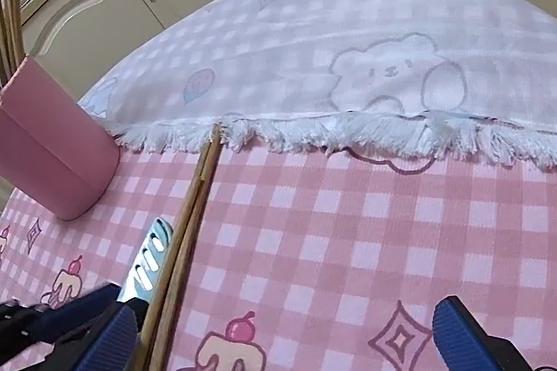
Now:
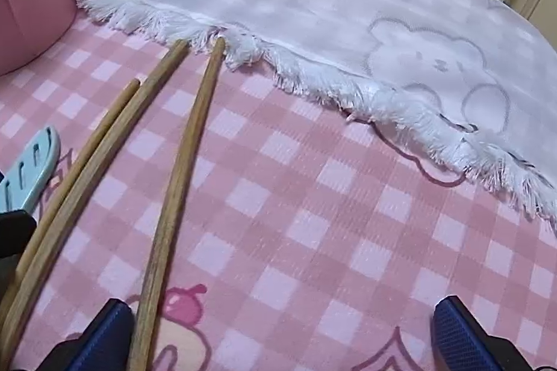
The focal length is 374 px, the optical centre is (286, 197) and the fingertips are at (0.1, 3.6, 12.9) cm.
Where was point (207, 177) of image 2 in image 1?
[238, 237]
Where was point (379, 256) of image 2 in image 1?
[372, 250]
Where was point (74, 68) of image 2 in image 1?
[132, 192]
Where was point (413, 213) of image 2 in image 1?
[393, 206]
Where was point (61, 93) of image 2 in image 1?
[128, 213]
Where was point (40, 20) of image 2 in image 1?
[93, 166]
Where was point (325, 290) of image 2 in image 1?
[335, 289]
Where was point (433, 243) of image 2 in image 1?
[416, 224]
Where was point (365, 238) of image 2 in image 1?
[358, 240]
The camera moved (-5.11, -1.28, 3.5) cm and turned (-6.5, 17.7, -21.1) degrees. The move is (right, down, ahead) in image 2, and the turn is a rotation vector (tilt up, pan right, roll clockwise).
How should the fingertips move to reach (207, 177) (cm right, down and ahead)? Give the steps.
Same point in image 1: (238, 237)
Lens distortion: small
Corrected for the turn = (238, 237) rotated by (6.5, -17.7, 21.1) degrees = (110, 152)
Shift in x = 110 − 207 = -97 px
Pixels from centre = 110 − 286 = -176 px
Depth = (focal length × move right − pixels from centre × move ahead) ÷ shift = (374 × (-5.11) − (-176) × 3.5) ÷ (-97) = (-1911.14 − (-616)) ÷ (-97) = -1295.14 ÷ (-97) = 13.4 cm
Right of the camera = (x − centre x) × depth ÷ focal length = (207 − 286) × 13.4 ÷ 374 = -2.8 cm
Down from the camera = (y − centre y) × depth ÷ focal length = (177 − 197) × 13.4 ÷ 374 = -0.7 cm
From the fingertips = (right, down, depth) − fingertips = (-2.8, -0.7, 13.4) − (0.1, 3.6, 12.9) = (-2.9, -4.3, 0.5) cm
Would the fingertips close on that exact spot? no
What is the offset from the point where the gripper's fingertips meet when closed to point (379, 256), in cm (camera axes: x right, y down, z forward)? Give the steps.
Same point in image 1: (372, 250)
Lens distortion: small
Corrected for the turn = (372, 250) rotated by (6.5, -17.7, 21.1) degrees = (241, 213)
Shift in x = 241 − 379 = -138 px
Pixels from centre = 241 − 286 = -45 px
Depth = (focal length × move right − pixels from centre × move ahead) ÷ shift = (374 × (-5.11) − (-45) × 3.5) ÷ (-138) = (-1911.14 − (-157.5)) ÷ (-138) = -1753.64 ÷ (-138) = 12.7 cm
Right of the camera ≈ 3.3 cm
Down from the camera ≈ 2.1 cm
From the fingertips = (right, down, depth) − fingertips = (3.3, 2.1, 12.7) − (0.1, 3.6, 12.9) = (3.2, -1.5, -0.2) cm
Would the fingertips close on that exact spot? maybe
